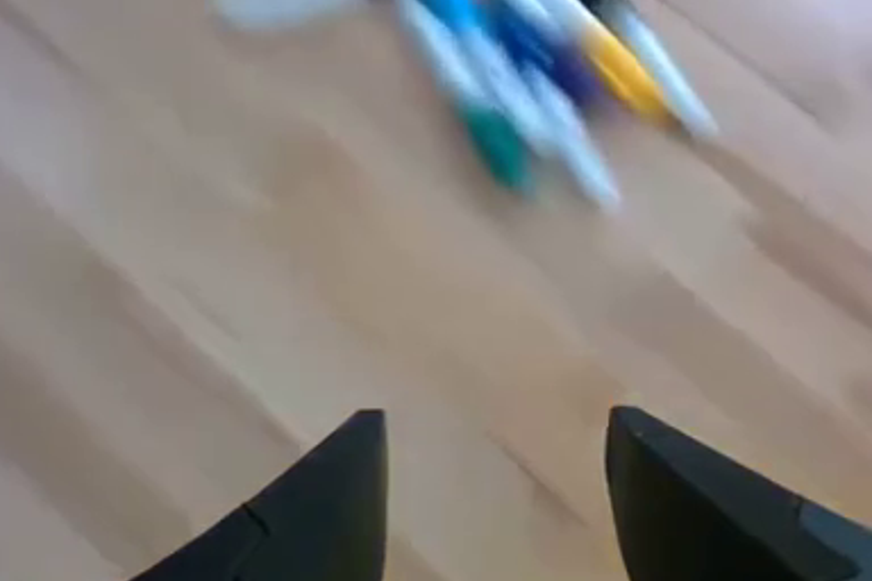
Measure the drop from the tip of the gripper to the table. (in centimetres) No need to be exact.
15 centimetres
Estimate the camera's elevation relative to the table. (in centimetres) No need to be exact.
26 centimetres
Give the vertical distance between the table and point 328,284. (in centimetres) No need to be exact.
0 centimetres
